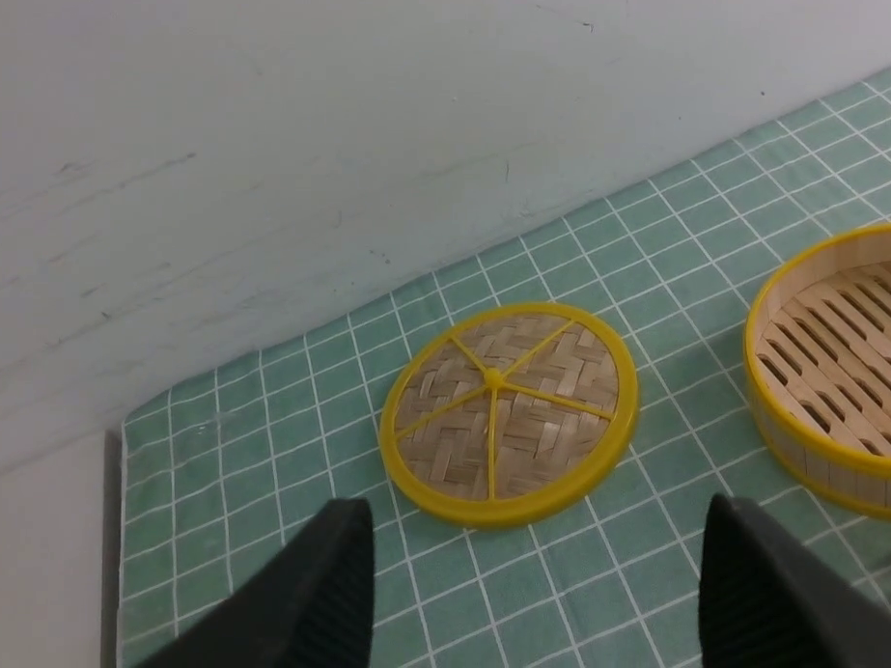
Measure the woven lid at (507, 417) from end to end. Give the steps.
Actual size: about 22.2 cm
Endpoints: (393, 472), (630, 359)
Size in the image = sqrt((630 - 393)^2 + (472 - 359)^2) = 263 px
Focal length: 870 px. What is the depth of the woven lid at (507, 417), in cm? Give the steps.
Depth = focal length * actual size / size in the image = 870 * 22.2 / 263 = 73.4 cm
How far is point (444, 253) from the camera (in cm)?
91.4
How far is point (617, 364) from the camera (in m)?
0.740
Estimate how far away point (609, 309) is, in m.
0.809
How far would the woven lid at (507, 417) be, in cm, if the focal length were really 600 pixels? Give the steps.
Depth = focal length * actual size / size in the image = 600 * 22.2 / 263 = 50.6 cm
